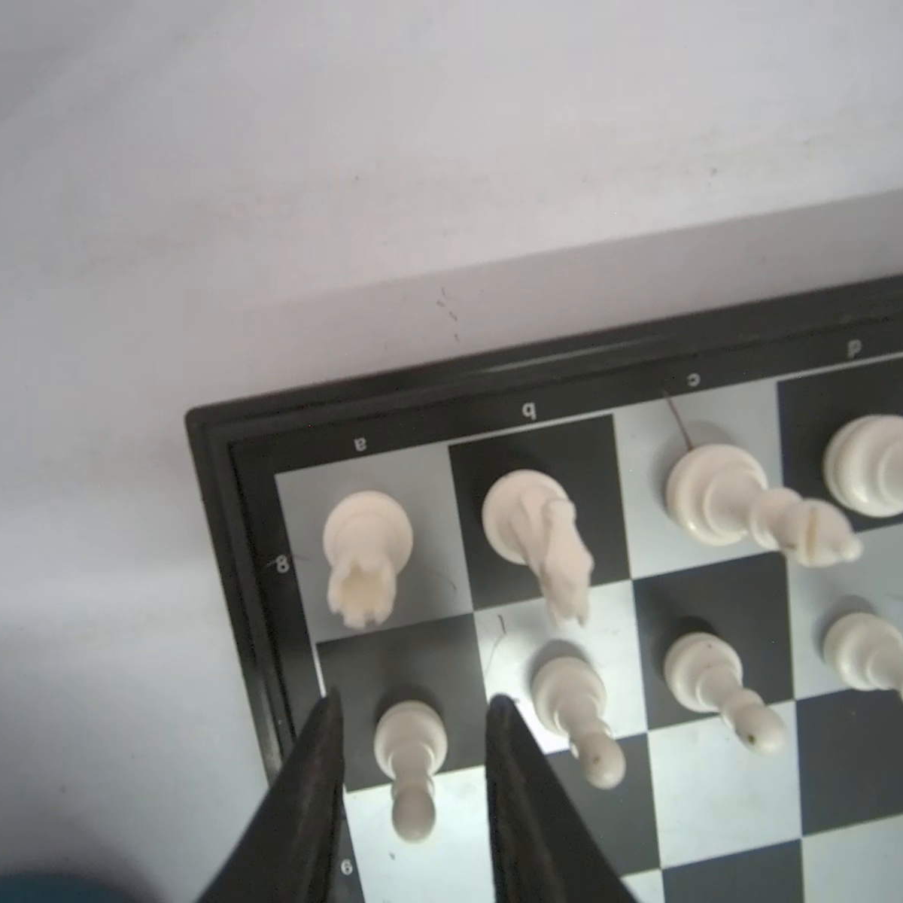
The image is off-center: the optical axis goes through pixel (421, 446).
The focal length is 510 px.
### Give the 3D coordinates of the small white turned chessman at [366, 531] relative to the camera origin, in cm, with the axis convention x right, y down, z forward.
(-1.0, 1.7, 9.9)

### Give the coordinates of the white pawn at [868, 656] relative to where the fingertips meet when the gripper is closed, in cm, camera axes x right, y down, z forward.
(9.8, -0.7, 1.6)

